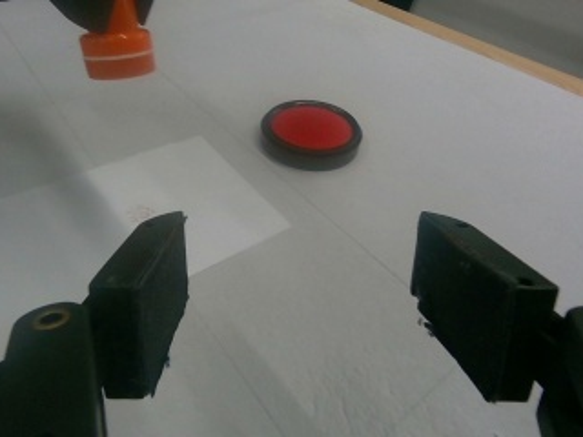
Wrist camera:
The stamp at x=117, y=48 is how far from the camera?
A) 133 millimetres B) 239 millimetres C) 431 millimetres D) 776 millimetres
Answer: A) 133 millimetres
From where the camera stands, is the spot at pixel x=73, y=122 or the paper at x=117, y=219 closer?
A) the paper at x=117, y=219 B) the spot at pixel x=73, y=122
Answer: A) the paper at x=117, y=219
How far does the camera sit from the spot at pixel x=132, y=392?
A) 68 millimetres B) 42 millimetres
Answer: A) 68 millimetres
